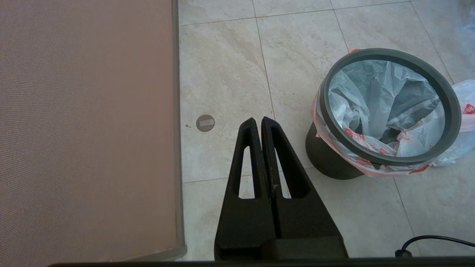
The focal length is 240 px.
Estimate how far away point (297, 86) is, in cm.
82.9
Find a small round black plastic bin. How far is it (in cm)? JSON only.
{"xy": [332, 165], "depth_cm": 61.7}
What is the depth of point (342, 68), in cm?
50.6
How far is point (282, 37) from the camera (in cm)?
92.0
